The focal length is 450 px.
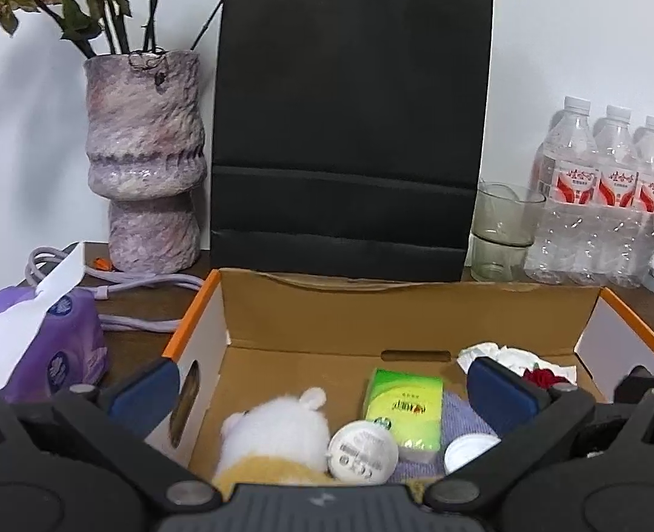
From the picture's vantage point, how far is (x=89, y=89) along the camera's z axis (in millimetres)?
395

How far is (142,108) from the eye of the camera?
395mm

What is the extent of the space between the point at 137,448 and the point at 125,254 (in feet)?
1.464

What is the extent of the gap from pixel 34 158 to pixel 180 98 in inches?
12.23

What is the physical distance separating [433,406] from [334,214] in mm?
218

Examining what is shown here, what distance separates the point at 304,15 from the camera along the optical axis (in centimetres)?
37.2

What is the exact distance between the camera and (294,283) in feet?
1.136

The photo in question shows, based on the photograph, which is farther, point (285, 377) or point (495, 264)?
point (495, 264)

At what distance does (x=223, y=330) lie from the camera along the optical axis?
35.0 centimetres

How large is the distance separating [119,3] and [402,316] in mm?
375

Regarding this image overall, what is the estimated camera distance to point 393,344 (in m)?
0.368

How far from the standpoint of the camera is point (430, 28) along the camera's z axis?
1.190 feet

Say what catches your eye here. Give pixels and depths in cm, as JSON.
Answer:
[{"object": "purple tissue packet", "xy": [6, 358], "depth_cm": 19.5}, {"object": "white plush toy", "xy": [276, 428], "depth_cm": 22.6}, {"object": "green tissue pack", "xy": [403, 410], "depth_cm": 27.8}, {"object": "black paper bag", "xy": [352, 116], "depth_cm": 40.2}, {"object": "cardboard box", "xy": [413, 310], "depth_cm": 35.4}]

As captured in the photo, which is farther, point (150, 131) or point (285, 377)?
point (150, 131)

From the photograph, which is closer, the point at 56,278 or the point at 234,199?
the point at 56,278

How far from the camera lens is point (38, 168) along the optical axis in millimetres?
556

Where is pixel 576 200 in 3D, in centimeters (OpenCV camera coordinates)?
(29.1, -7.4, 46.9)

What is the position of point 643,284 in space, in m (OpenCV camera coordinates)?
(0.446, 0.030, 0.528)
